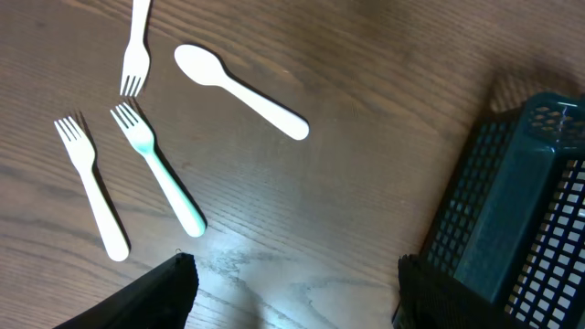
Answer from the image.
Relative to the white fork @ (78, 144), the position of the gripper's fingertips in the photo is lower.
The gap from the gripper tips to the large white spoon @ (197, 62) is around 27.8 cm.
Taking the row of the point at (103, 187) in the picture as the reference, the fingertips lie below it.
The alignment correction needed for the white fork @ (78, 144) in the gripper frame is 23.2 cm to the left and 4.7 cm down.
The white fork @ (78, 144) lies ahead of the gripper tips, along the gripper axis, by 22.1 cm.
